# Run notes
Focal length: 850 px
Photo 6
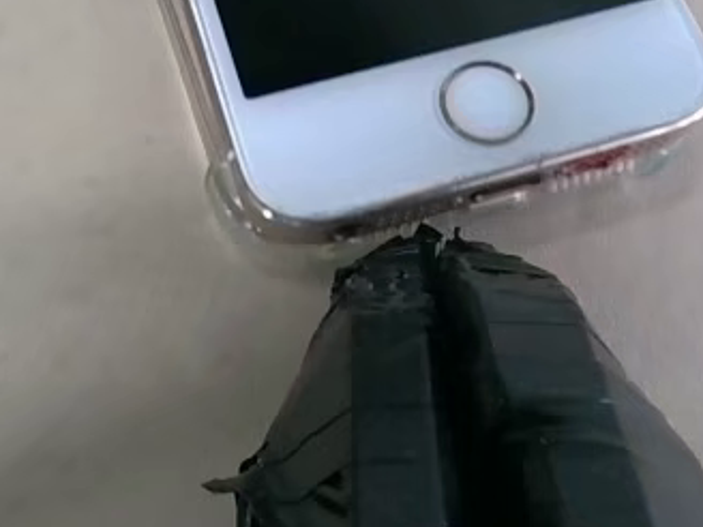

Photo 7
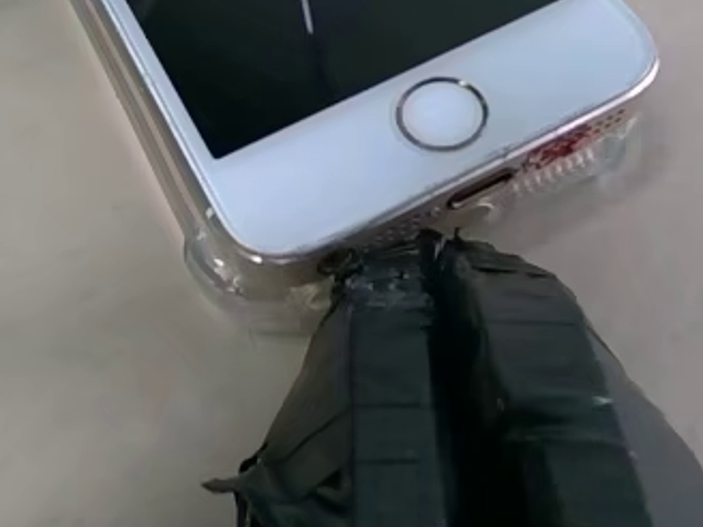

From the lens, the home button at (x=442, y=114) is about 10.1 cm away.
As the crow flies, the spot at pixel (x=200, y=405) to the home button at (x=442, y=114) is 4.6 cm.
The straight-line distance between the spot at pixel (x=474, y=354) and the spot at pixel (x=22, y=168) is 8.0 cm.
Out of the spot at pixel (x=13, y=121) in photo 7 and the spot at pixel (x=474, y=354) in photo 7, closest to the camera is the spot at pixel (x=474, y=354) in photo 7.
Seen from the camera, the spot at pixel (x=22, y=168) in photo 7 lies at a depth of 12.1 cm.
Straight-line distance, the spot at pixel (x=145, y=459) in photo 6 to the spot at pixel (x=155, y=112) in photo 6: 4.4 cm.
